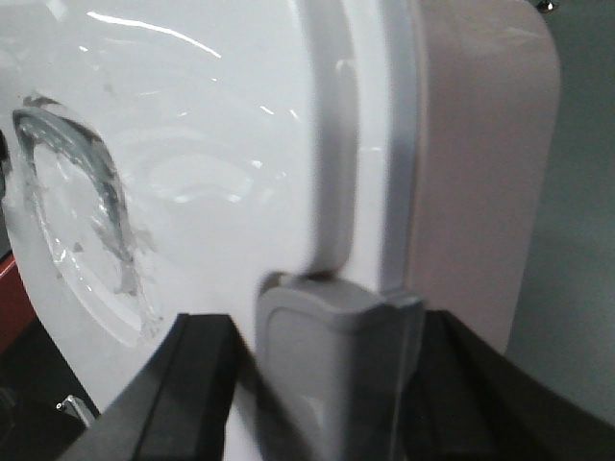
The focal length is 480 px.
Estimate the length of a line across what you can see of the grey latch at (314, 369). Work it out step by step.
True size: about 3.3 cm
Endpoints: (258, 369), (414, 369)
Size in the image = 414 - 258 = 156 px
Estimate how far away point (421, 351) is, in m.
0.095
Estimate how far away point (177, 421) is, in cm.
7.6
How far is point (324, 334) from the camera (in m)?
0.086
